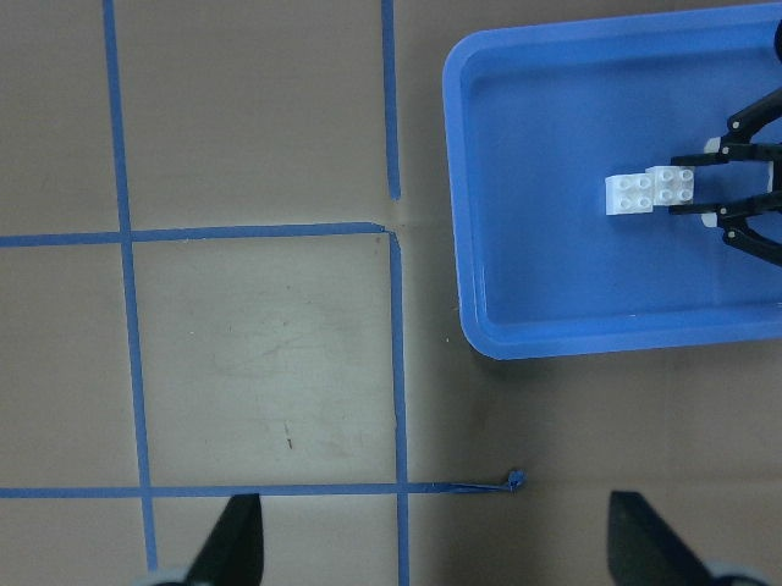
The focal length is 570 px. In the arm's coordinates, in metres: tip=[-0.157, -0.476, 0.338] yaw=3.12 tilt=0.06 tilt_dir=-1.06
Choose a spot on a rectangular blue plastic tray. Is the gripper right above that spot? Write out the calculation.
Rectangular blue plastic tray: at (557, 109)
Going straight down, the gripper lands at: (422, 334)
Offset right in the image ≈ 0.117 m
Offset up in the image ≈ 0.192 m
Image right, in the arm's axes = (cos(yaw), sin(yaw)) = (cos(3.12), sin(3.12)) = (-1.000, 0.022)
Image up, in the arm's axes = (-sin(yaw), cos(yaw)) = (-0.022, -1.000)
Move = offset right × image right + offset up × image up = 0.117 × (-1.000, 0.022) + 0.192 × (-0.022, -1.000) = (-0.121, -0.189) m
Goal = tip + move = (-0.157, -0.476) + (-0.121, -0.189) = (-0.278, -0.665) m
Length of the move = √((-0.121)² + (-0.189)²) = 0.224 m
Lined up (within 0.02 m)? 0.224 ≥ 0.02, so no
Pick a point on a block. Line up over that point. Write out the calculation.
Block: at (628, 192)
Going straight down, the gripper lands at: (422, 334)
Offset right in the image ≈ 0.170 m
Offset up in the image ≈ 0.119 m
Image right, in the arm's axes = (cos(yaw), sin(yaw)) = (cos(3.12), sin(3.12)) = (-1.000, 0.022)
Image up, in the arm's axes = (-sin(yaw), cos(yaw)) = (-0.022, -1.000)
Move = offset right × image right + offset up × image up = 0.170 × (-1.000, 0.022) + 0.119 × (-0.022, -1.000) = (-0.173, -0.115) m
Goal = tip + move = (-0.157, -0.476) + (-0.173, -0.115) = (-0.330, -0.591) m
Length of the move = √((-0.173)² + (-0.115)²) = 0.208 m
Lined up before moving (within 0.02 m)? 0.208 ≥ 0.02, so no
